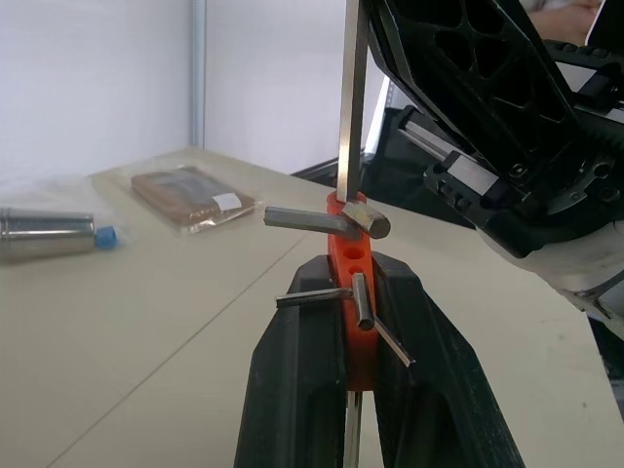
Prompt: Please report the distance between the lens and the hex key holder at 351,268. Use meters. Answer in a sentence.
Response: The hex key holder at 351,268 lies at roughly 0.080 meters from the camera.

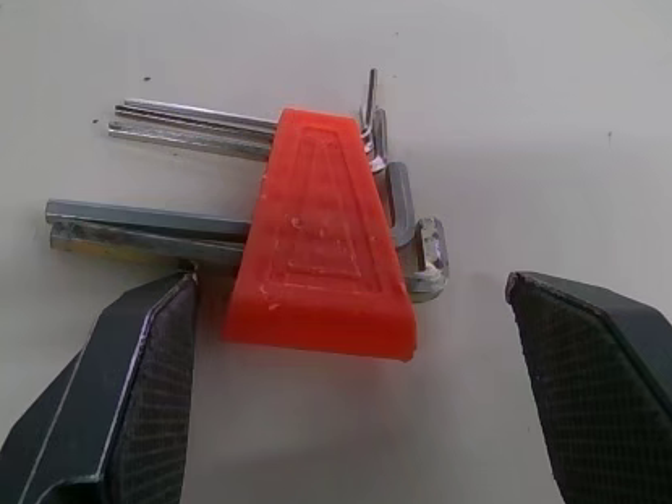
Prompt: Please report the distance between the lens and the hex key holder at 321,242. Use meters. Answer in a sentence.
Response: The hex key holder at 321,242 lies at roughly 0.100 meters from the camera.

